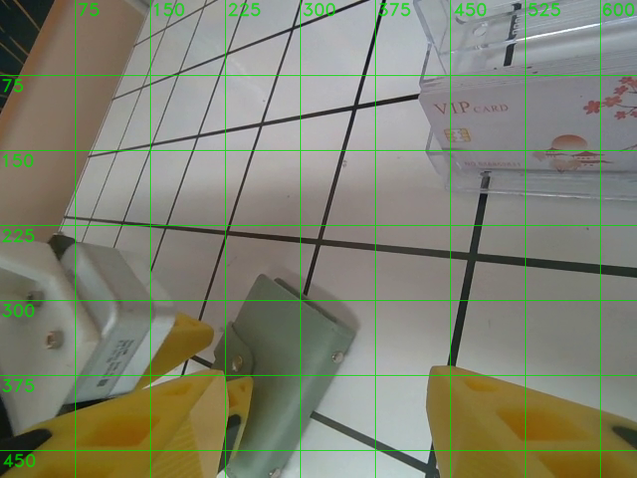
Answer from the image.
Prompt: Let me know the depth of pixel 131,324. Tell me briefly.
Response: 4.9 inches from the camera.

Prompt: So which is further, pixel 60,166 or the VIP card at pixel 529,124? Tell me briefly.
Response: Pixel 60,166 lies farther out.

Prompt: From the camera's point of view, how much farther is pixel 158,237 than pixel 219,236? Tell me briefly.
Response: 2.5 inches behind.

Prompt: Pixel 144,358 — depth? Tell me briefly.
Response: I'd say 5.4 inches.

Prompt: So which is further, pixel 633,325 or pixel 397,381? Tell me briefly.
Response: Probably pixel 397,381.

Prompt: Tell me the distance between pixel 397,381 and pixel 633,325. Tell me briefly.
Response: 4.0 inches or so.

